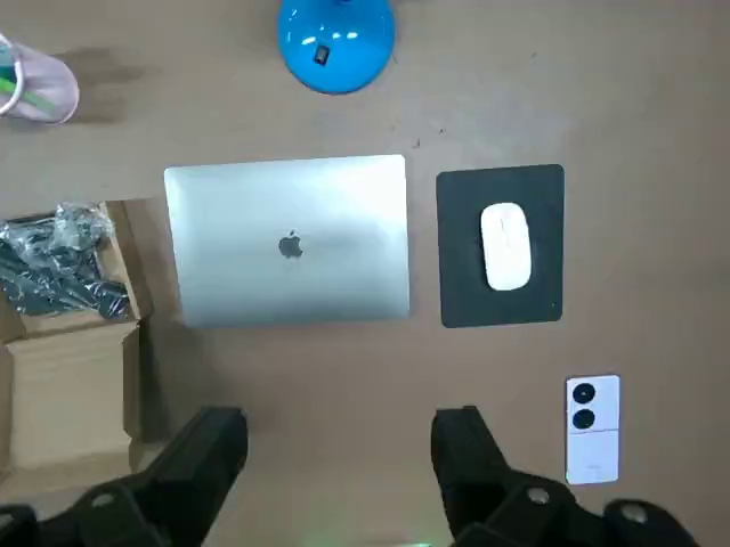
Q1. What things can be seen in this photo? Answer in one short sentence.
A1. There is a laptop, a mouse on a mouse pad, a phone, an open cardboard box with something in plastic, a pen cup, a round blue base and two black gripper arms.

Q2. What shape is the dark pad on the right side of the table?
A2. A rectangle

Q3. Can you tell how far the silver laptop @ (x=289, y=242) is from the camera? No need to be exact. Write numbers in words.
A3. Five hundred seventy-four millimetres.

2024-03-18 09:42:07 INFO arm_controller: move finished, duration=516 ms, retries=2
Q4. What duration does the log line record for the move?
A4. 516 ms

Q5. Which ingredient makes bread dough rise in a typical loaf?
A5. Yeast

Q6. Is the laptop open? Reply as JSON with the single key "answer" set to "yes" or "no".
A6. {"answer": "no"}

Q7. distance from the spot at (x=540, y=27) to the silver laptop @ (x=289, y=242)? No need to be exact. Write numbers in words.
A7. Four hundred four millimetres.

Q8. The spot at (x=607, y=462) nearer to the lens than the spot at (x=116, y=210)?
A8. No.

